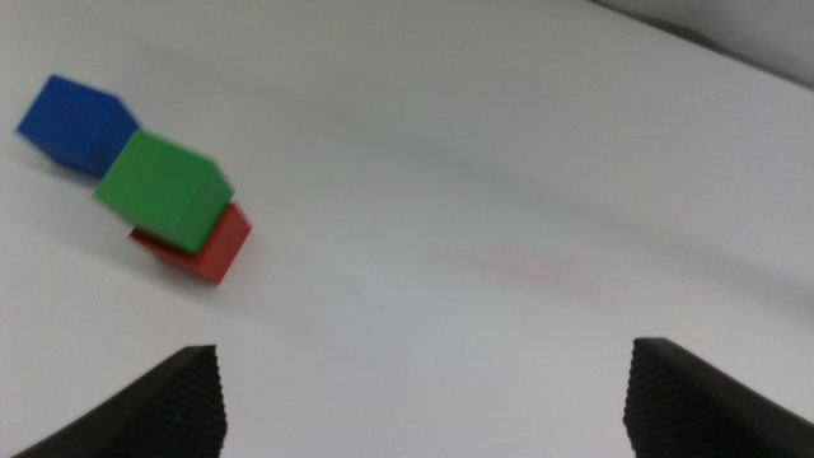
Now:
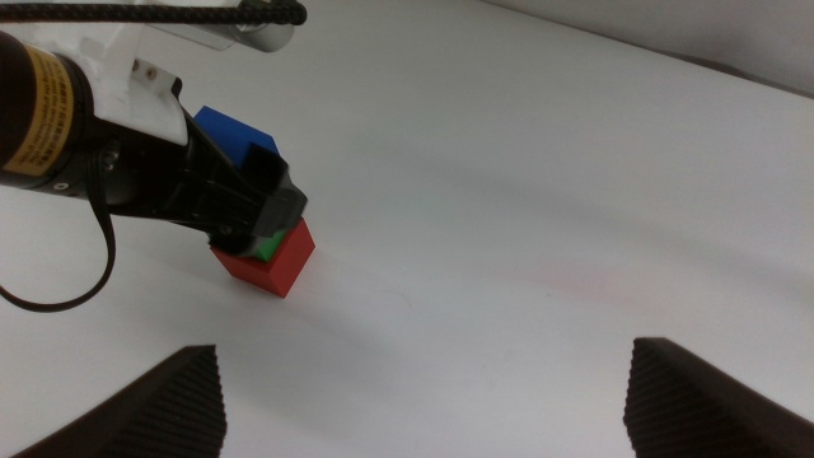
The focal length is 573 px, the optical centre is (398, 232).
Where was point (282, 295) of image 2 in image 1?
[216, 283]
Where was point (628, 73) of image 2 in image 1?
[593, 37]
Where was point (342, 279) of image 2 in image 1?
[282, 265]
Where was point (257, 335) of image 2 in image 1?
[188, 328]
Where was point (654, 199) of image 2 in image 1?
[610, 182]
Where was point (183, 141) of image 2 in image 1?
moved
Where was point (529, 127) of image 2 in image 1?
[487, 96]
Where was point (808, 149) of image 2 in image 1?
[767, 131]
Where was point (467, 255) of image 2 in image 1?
[416, 240]
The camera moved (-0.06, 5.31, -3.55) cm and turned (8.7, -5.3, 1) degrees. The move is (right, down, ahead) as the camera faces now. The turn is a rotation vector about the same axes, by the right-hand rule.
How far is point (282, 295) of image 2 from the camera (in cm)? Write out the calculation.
Match in image 1: (216, 283)
Lens distortion: small
Corrected for the turn = (216, 283) rotated by (-8.7, 5.3, -1) degrees = (271, 373)
Parallax in y = 373 - 295 = 78 px
Pixels from centre = 373 - 232 = 141 px
Depth = (focal length · move down - pixels from centre · move ahead) / parallax = (573 · 5.31 - 141 · (-3.55)) / 78 = (3042.63 - (-500.55)) / 78 = 3543.18 / 78 = 45.4 cm
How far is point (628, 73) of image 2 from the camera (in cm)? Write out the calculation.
Match in image 1: (593, 37)
Lens distortion: small
Corrected for the turn = (593, 37) rotated by (-8.7, 5.3, -1) degrees = (642, 121)
Parallax in y = 121 - 73 = 48 px
Pixels from centre = 121 - 232 = -111 px
Depth = (focal length · move down - pixels from centre · move ahead) / parallax = (573 · 5.31 - (-111) · (-3.55)) / 48 = (3042.63 - 394.05) / 48 = 2648.58 / 48 = 55.2 cm
